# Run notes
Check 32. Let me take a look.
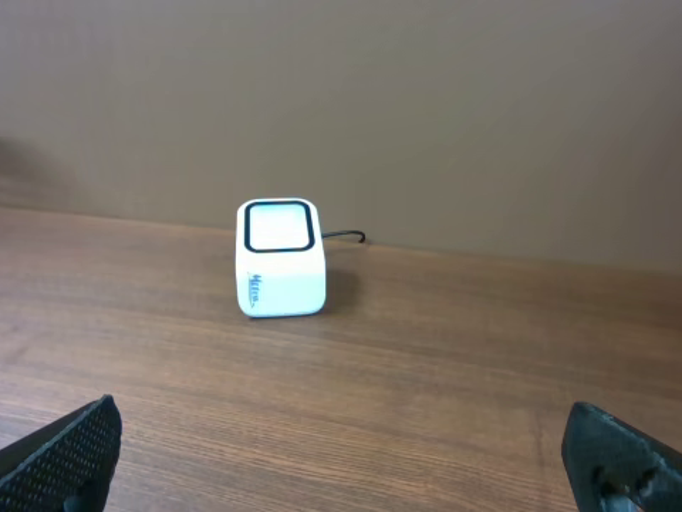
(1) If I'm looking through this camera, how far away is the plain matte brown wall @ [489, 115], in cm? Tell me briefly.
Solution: 54.9 centimetres, roughly.
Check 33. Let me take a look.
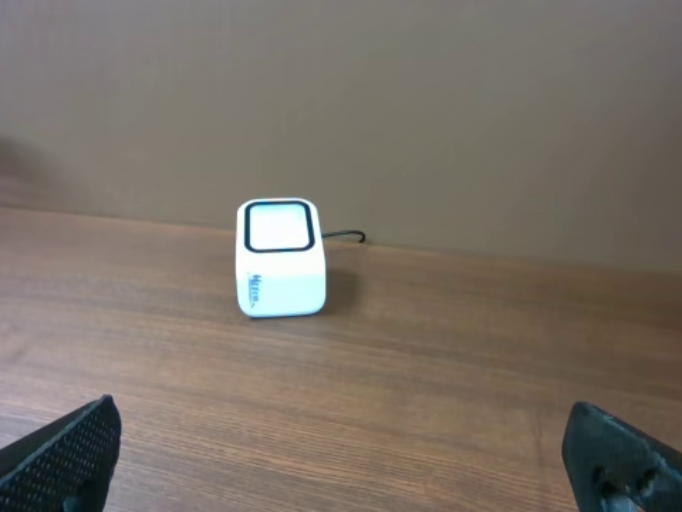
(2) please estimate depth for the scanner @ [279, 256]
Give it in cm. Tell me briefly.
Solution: Depth: 46.6 centimetres.
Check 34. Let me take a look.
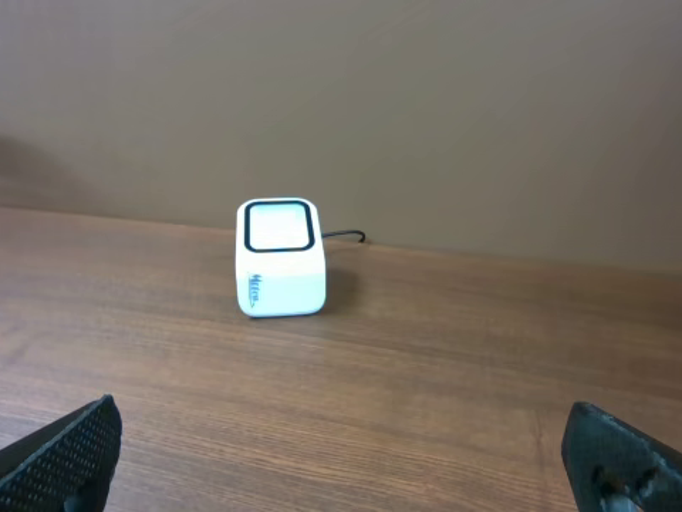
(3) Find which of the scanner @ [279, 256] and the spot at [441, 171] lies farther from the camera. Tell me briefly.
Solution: The spot at [441, 171] is more distant.
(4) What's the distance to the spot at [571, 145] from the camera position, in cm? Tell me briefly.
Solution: Depth: 54.4 centimetres.
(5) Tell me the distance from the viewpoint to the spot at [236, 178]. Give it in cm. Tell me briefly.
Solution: Around 65.4 centimetres.
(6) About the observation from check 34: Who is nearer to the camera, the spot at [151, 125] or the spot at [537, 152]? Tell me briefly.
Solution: The nearer one is the spot at [537, 152].
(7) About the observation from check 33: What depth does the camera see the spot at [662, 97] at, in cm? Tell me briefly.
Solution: About 50.2 centimetres from the camera.
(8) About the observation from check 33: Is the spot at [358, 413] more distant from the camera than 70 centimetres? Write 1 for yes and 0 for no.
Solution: 0
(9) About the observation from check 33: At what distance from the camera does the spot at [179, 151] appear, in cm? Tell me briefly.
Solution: 65.5 centimetres.
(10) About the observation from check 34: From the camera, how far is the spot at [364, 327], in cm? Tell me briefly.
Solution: The spot at [364, 327] sits about 46.5 centimetres away.
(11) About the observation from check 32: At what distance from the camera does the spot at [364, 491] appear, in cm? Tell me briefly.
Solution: I'd say 29.6 centimetres.
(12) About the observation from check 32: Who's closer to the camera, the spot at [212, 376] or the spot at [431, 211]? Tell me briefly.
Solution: Closer: the spot at [212, 376]
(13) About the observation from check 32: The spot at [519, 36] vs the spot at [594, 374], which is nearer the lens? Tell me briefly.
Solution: Closer: the spot at [594, 374]
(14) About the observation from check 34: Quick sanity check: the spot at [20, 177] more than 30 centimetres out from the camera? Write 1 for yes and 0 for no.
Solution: 1
